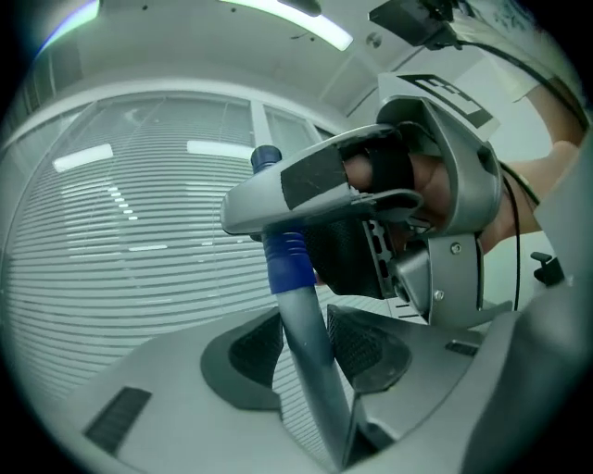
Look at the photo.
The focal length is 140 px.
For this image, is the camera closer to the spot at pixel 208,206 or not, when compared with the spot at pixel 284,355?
no
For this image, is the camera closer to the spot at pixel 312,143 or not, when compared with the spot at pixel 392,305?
no
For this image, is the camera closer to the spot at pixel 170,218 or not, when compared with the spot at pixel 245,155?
yes
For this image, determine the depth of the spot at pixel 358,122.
196 cm
